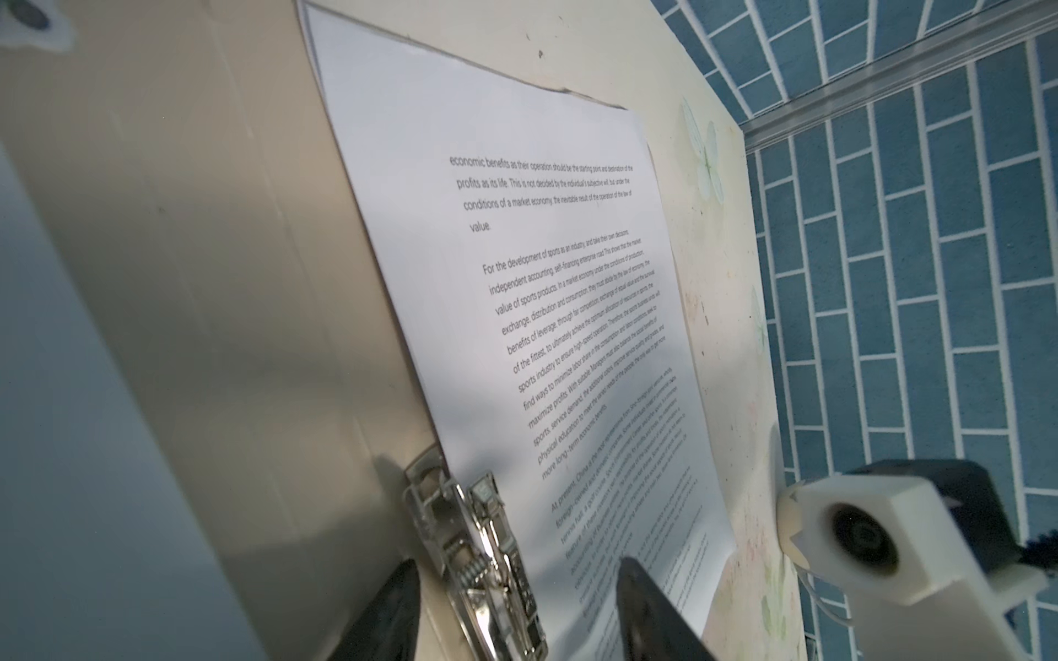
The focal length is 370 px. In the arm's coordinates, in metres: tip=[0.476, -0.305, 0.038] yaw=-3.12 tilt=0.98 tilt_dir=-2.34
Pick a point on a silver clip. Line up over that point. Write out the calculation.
Silver clip: at (475, 550)
Spot straight below the gripper: (465, 554)
Gap right in the picture: about 0.004 m
Gap up in the picture: about 0.001 m
Picture right, in the arm's axes = (cos(yaw), sin(yaw)) = (cos(-3.12), sin(-3.12)) = (-1.000, -0.022)
Picture up, in the arm's axes = (-sin(yaw), cos(yaw)) = (0.022, -1.000)
Move = gap right * picture right + gap up * picture up = 0.004 * (-1.000, -0.022) + 0.001 * (0.022, -1.000) = (-0.004, -0.001) m
Goal = tip + move = (0.476, -0.305) + (-0.004, -0.001) = (0.472, -0.306) m
Length of the move = sqrt((-0.004)^2 + (-0.001)^2) = 0.004 m
Already lined up (within 0.02 m)? 0.004 < 0.02, so yes
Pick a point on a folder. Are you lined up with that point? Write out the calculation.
Folder: at (469, 386)
Spot straight below the gripper: (465, 554)
Gap right in the picture: about 0.003 m
Gap up in the picture: about 0.046 m
Picture right, in the arm's axes = (cos(yaw), sin(yaw)) = (cos(-3.12), sin(-3.12)) = (-1.000, -0.022)
Picture up, in the arm's axes = (-sin(yaw), cos(yaw)) = (0.022, -1.000)
Move = gap right * picture right + gap up * picture up = 0.003 * (-1.000, -0.022) + 0.046 * (0.022, -1.000) = (-0.002, -0.046) m
Goal = tip + move = (0.476, -0.305) + (-0.002, -0.046) = (0.474, -0.351) m
Length of the move = sqrt((-0.002)^2 + (-0.046)^2) = 0.046 m
Lined up (within 0.02 m)? 0.046 >= 0.02, so no
